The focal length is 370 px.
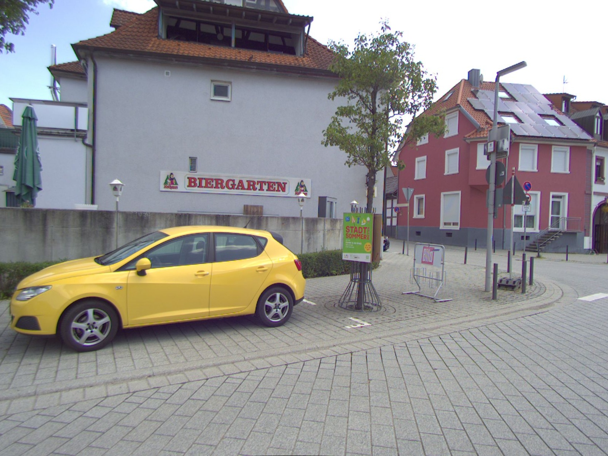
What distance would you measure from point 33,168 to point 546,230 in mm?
29881

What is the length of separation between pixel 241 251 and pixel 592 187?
107 feet

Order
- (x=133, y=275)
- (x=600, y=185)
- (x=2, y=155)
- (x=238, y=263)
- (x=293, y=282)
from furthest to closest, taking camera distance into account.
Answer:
(x=600, y=185) > (x=2, y=155) > (x=293, y=282) > (x=238, y=263) > (x=133, y=275)

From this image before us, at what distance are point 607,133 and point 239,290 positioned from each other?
35986 mm

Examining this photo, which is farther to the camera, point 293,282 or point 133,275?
point 293,282

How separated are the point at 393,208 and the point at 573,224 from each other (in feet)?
45.2

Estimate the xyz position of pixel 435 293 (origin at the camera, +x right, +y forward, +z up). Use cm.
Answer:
(289, 835, -140)

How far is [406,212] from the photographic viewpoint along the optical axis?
34397 millimetres

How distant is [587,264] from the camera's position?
16.5 m

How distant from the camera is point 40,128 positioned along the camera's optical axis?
44.2 ft

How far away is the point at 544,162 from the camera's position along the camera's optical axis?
1080 inches

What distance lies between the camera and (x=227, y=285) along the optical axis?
5.15 meters

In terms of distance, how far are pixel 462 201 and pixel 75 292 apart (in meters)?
28.1

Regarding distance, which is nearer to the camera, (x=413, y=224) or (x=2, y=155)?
(x=2, y=155)

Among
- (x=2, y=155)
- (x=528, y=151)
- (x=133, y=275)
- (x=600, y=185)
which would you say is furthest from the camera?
(x=600, y=185)

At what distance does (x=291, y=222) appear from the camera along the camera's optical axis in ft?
36.1

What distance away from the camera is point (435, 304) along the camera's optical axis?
289 inches

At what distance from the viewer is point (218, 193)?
48.9 ft

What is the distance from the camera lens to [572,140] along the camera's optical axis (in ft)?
88.8

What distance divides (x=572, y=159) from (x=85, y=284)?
107 ft

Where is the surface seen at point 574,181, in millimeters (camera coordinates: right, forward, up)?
(19761, 27873, 3240)

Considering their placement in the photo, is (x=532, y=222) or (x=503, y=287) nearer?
(x=503, y=287)

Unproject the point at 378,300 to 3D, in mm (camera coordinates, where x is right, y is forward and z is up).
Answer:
(1469, 7425, -1378)
